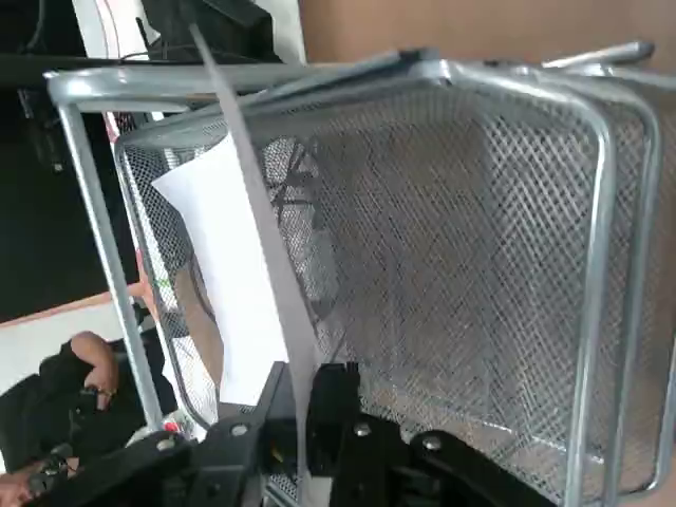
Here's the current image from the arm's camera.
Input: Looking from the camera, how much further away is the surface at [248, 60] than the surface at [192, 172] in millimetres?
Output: 116
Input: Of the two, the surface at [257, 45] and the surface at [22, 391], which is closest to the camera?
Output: surface at [257, 45]
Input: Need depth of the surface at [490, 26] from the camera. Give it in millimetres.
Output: 287
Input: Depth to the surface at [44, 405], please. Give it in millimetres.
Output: 1361
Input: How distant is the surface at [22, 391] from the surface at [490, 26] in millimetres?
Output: 1733
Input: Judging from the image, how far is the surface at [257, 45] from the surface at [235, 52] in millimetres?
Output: 24
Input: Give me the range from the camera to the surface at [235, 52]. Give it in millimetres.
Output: 423
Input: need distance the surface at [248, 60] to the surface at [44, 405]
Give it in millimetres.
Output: 1481
